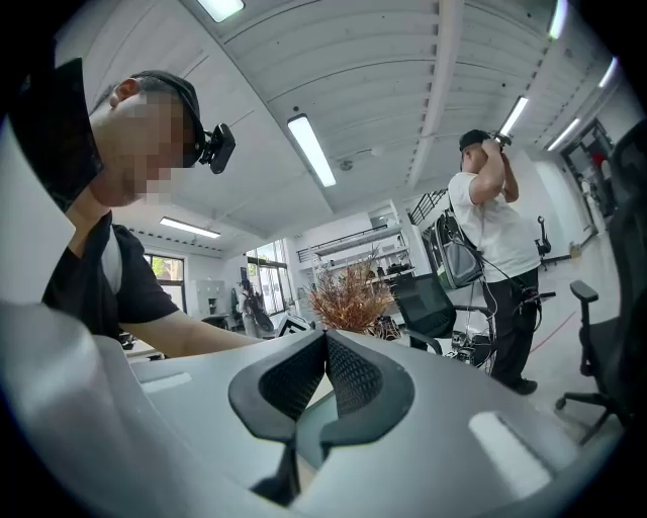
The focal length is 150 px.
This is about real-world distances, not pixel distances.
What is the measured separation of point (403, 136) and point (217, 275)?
5.659 m

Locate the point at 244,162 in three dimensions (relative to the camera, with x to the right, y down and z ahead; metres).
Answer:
(-1.085, -1.259, 1.739)

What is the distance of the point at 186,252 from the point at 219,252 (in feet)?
3.742

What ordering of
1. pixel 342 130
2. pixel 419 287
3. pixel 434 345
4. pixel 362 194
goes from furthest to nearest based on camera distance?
pixel 362 194 > pixel 342 130 > pixel 419 287 > pixel 434 345

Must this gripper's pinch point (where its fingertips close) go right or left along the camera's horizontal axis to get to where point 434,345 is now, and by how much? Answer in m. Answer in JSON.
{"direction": "right", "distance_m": 0.594}

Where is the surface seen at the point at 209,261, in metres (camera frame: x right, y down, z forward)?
(-3.490, 0.182, 4.017)

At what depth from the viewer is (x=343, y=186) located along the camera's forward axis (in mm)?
2862

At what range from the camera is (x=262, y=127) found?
53.26 inches

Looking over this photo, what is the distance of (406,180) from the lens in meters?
2.993

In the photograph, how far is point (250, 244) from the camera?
13.720 feet

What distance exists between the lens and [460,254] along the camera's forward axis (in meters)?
0.604

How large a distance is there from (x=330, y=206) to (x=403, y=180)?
1776 mm

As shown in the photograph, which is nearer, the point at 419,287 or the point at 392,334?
the point at 419,287

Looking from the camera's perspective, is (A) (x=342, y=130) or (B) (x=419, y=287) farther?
(A) (x=342, y=130)

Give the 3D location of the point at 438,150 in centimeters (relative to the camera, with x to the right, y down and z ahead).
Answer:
(207.9, -192.6, 207.7)

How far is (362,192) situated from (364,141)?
1410 mm

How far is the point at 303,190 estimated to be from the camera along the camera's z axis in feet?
8.910

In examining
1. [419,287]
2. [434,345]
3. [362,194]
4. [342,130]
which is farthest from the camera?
[362,194]

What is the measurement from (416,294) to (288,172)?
232.0cm

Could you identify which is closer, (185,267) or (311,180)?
(311,180)

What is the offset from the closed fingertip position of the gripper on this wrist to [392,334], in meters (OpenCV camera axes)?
(1.084, 1.191, 2.034)

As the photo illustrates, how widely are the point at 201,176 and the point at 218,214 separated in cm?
101.9

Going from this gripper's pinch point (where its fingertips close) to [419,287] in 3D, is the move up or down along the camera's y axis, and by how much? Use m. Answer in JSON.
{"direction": "down", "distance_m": 0.213}

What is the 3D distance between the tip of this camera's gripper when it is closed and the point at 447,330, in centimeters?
143.0

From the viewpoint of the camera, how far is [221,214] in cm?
262.5

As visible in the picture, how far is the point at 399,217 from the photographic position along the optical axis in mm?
3069

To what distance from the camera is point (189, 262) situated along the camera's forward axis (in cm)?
338.7
